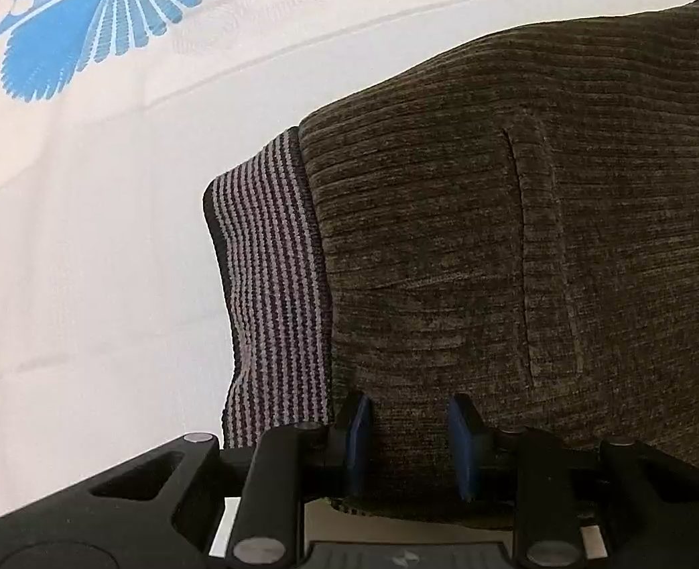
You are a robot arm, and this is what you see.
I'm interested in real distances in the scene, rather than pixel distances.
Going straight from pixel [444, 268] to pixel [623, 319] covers 57 mm.
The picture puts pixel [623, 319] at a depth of 132 mm.
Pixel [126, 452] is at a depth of 203 mm.
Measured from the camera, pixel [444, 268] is 136 mm away.
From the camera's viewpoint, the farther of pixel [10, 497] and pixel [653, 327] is pixel [10, 497].
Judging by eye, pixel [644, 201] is 141 mm from the camera.
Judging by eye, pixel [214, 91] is 259 mm from the camera.
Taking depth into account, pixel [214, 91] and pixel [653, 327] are 244 mm apart.
